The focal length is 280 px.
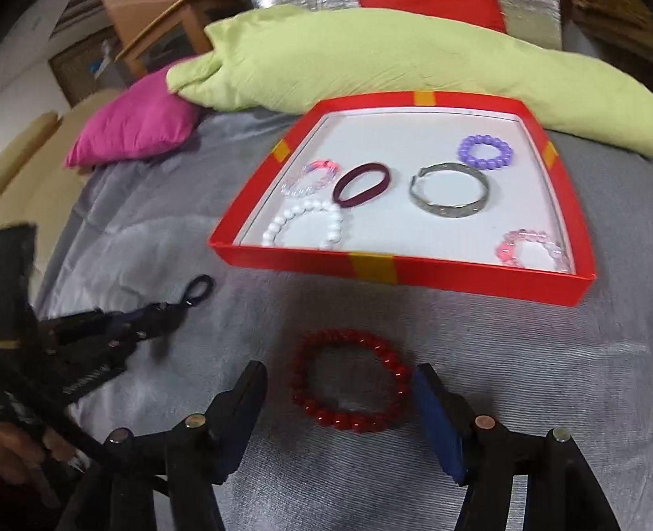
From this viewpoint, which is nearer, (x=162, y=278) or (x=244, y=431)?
(x=244, y=431)

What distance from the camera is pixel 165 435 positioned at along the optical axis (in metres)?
0.065

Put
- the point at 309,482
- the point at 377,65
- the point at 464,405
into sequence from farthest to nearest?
the point at 377,65 > the point at 309,482 > the point at 464,405

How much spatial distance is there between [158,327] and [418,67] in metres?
0.379

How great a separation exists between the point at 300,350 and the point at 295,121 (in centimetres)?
37.8

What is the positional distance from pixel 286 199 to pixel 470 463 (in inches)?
9.52

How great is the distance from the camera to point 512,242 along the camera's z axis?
147 millimetres

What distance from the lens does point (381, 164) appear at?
0.749 feet

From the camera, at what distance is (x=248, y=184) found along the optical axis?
0.809 feet

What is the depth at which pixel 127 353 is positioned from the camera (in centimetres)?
13.4

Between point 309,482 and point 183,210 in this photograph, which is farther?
point 183,210

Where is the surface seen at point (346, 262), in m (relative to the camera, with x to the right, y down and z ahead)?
(0.012, -0.001, 0.163)

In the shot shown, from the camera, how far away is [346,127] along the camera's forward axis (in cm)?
31.2

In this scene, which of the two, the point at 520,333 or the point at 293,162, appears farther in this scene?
the point at 293,162

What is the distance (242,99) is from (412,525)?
1.753 feet

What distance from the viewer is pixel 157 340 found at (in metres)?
0.196

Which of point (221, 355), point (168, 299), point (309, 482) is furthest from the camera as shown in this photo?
point (168, 299)

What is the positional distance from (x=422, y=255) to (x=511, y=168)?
13.0 cm

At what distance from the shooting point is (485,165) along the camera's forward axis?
0.651 ft

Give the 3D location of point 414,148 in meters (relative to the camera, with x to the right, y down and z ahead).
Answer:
(0.083, -0.115, 0.245)

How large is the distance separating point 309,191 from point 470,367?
0.192m

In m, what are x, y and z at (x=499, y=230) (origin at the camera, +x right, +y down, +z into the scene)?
(0.115, -0.026, 0.160)

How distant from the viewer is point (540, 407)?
9.4cm
